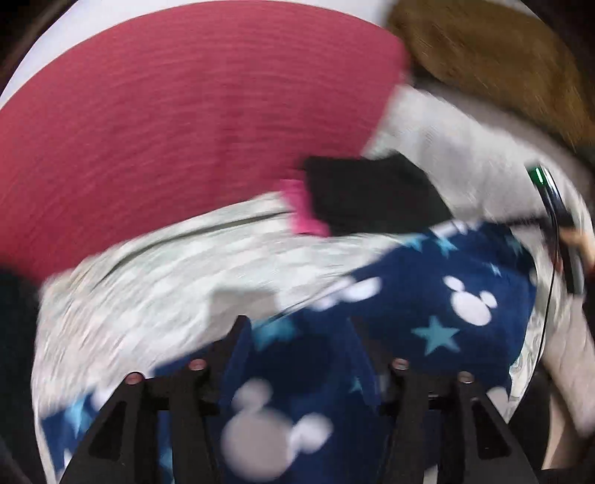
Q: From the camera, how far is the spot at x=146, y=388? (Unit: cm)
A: The spot at x=146, y=388 sits about 6 centimeters away.
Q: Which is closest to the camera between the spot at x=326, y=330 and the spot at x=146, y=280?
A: Looks like the spot at x=326, y=330.
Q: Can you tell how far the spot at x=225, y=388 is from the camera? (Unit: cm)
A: Roughly 7 centimeters from the viewpoint.
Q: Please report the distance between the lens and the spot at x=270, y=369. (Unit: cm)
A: Roughly 20 centimeters.
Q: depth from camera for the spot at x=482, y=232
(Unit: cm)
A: Looks like 32 centimeters.
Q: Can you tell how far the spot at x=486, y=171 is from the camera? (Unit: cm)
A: That's 36 centimeters.
